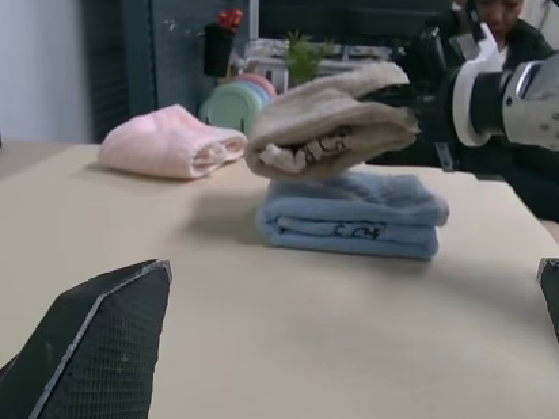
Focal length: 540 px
is the towel at (326, 122) further away than 8.2 inches from cam yes
How long would a straight line from the towel at (326, 122) to point (539, 75) be? Looks like 6.4 inches.
Point (45, 365) vs point (335, 274), which is nearer the lens? Pretty sure it's point (45, 365).
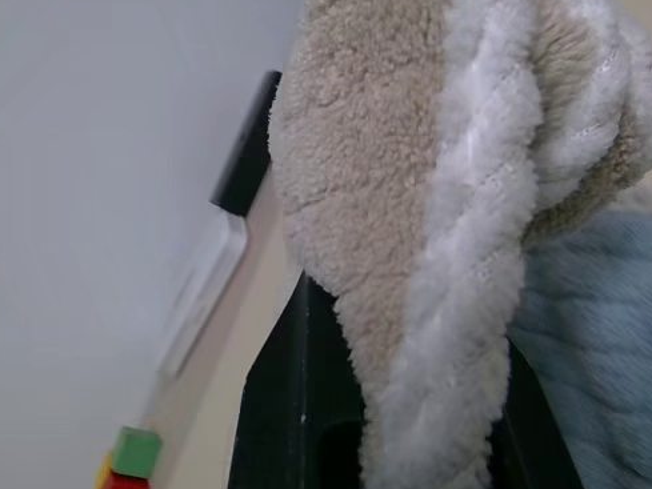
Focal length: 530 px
is the towel at (432, 167) further away than 4 inches from cam no
How long would a straight line from the towel at (432, 167) to point (650, 89) be? Looks like 1.5 inches.
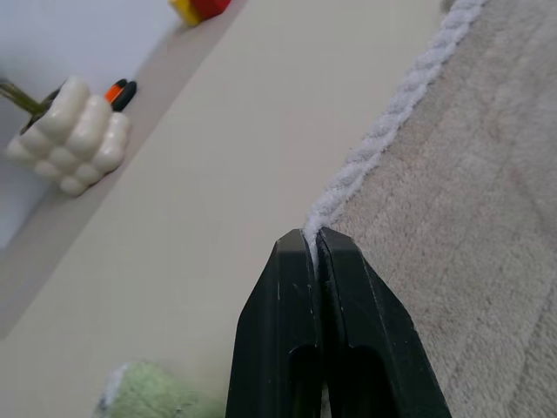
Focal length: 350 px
is the green cloth at (149, 394) further away than 2 inches from cam yes
How long would a straight line from the green cloth at (149, 394) to point (543, 274) be? Looks like 5.1 inches.
